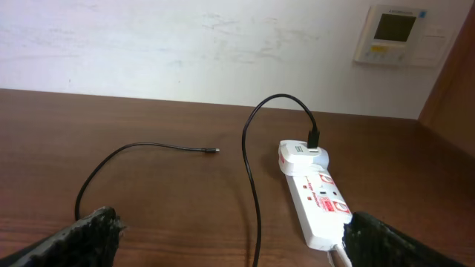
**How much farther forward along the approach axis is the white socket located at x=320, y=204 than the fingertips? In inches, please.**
6.8 inches

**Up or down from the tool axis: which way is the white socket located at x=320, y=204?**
Down

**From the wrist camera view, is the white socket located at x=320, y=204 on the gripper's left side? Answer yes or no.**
No

